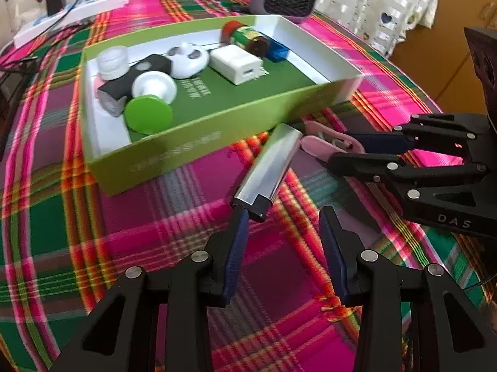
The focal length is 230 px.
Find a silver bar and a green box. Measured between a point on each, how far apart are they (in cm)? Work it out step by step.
Silver bar: pixel (268, 162), depth: about 14.3 cm
Green box: pixel (194, 143), depth: about 12.5 cm
Offset in the image plane: about 4.3 cm
Depth offset = 14.3 - 12.5 = 1.8 cm
Distance = sqrt(offset in the image plane^2 + depth offset^2) = sqrt(4.3^2 + 1.8^2) = 4.7 cm
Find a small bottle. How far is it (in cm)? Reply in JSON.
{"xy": [245, 37], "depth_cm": 20.5}
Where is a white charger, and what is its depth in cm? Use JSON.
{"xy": [238, 66], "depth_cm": 18.1}
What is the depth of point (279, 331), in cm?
9.2
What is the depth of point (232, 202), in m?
0.12
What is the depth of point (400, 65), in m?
0.91
